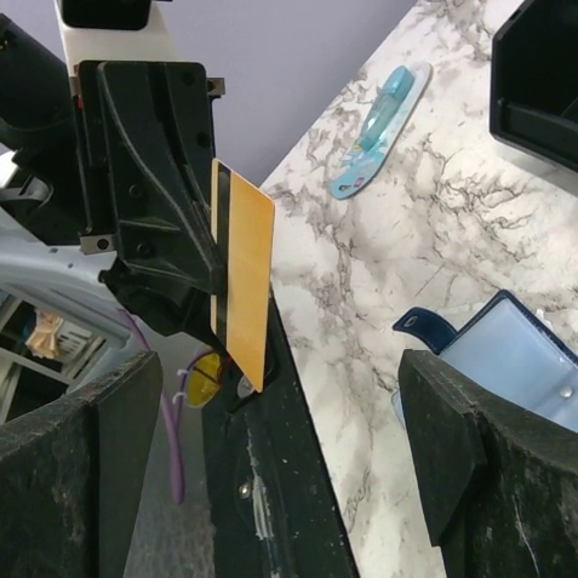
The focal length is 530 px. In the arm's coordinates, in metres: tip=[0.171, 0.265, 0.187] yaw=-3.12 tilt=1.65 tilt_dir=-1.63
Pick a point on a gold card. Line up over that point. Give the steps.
Gold card: pixel (242, 206)
Going straight down, the gripper lands at: (564, 530)
Offset right in the image: about -0.008 m
Offset up in the image: about 0.071 m
Image right, in the arm's axes = (cos(yaw), sin(yaw)) = (cos(-3.12), sin(-3.12)) = (-1.000, -0.022)
Image up, in the arm's axes = (-sin(yaw), cos(yaw)) = (0.022, -1.000)
Move = offset right * image right + offset up * image up = -0.008 * (-1.000, -0.022) + 0.071 * (0.022, -1.000) = (0.010, -0.071) m
Goal = tip + move = (0.171, 0.265) + (0.010, -0.071) = (0.181, 0.194) m
Distance to move = sqrt(0.010^2 + (-0.071)^2) = 0.072 m
Lined up to begin with (within 0.02 m)? 0.072 >= 0.02, so no
